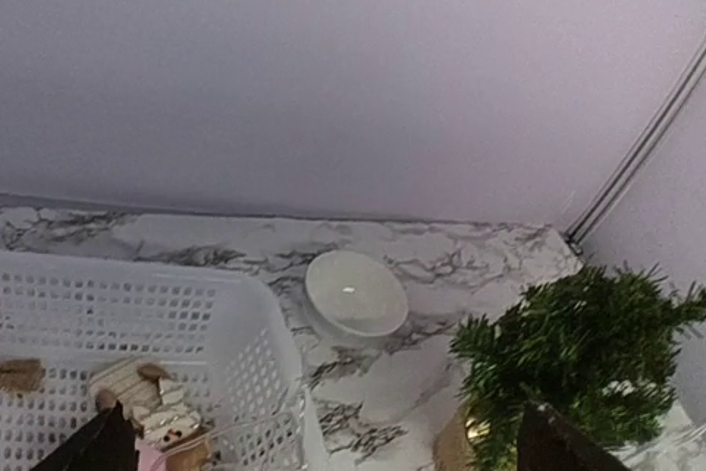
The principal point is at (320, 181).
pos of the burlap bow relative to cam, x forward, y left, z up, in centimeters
34.6, 26.4, -16.7
